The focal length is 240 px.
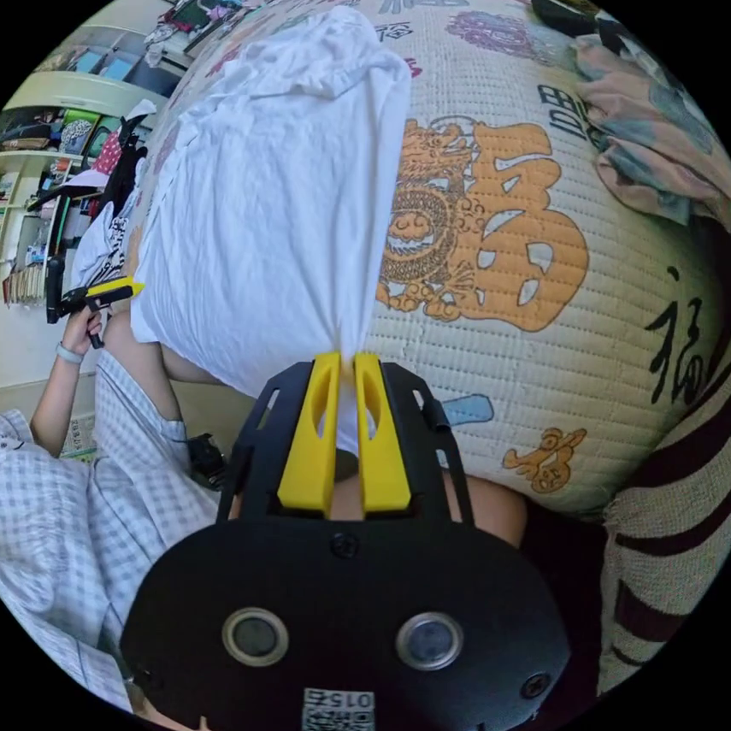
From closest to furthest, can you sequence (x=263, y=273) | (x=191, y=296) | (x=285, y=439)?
(x=285, y=439) → (x=263, y=273) → (x=191, y=296)

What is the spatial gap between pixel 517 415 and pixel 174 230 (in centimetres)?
43.8

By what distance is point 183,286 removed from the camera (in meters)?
0.24

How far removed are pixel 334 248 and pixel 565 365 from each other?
16.5 centimetres

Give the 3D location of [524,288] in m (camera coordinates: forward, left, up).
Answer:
(0.118, -0.092, 0.044)

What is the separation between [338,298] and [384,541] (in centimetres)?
14.1

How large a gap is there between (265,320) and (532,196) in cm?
21.5

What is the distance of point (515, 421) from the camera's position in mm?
127

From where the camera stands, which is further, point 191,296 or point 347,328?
point 191,296

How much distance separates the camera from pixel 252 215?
0.598ft

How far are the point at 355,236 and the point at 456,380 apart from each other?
0.11 meters

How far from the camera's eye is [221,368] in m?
0.25

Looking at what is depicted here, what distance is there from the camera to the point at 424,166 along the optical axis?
0.12m

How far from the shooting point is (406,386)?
9.8 cm

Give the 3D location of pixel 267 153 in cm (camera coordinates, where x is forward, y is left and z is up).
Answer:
(16.8, 9.3, 20.8)

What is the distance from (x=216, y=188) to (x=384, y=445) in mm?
315

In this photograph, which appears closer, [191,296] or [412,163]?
[412,163]

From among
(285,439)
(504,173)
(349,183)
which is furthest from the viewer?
(349,183)

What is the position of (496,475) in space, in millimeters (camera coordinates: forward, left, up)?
(135, -86, -72)

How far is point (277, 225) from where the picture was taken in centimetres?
17.2

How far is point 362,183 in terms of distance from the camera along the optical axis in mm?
140

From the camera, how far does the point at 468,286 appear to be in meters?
0.13
